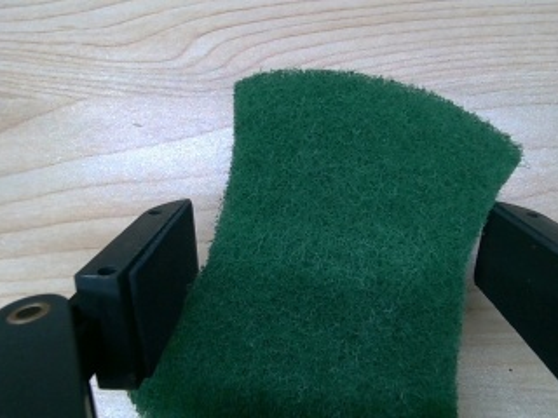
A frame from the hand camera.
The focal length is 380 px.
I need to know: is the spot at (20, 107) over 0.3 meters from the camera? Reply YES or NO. NO
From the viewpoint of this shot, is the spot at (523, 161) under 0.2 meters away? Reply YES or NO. YES
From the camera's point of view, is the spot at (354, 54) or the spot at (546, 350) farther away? spot at (354, 54)
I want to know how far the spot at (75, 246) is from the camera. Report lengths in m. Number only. 0.13
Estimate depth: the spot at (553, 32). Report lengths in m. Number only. 0.12
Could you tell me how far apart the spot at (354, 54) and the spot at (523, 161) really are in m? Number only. 0.07
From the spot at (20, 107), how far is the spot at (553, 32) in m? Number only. 0.19
